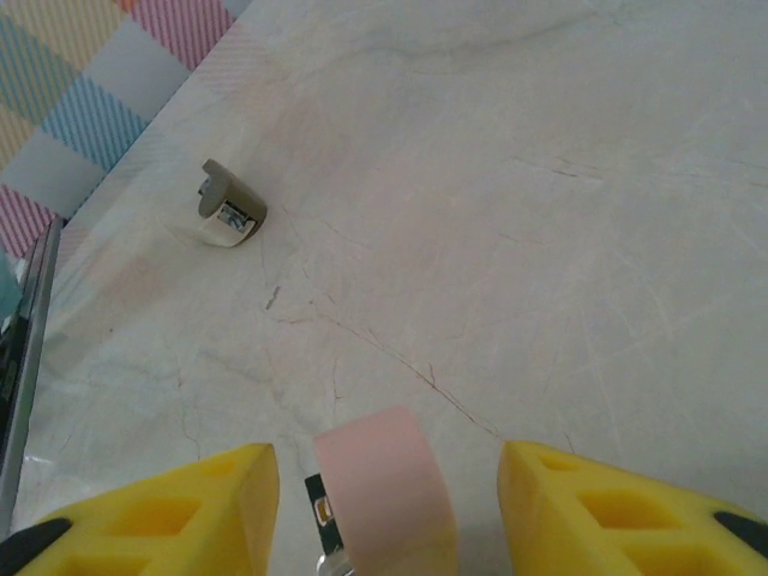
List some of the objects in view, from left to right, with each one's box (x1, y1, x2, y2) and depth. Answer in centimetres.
- colorful checkered fabric: [0, 0, 250, 257], 55.8 cm
- pink block: [314, 407, 457, 576], 7.7 cm

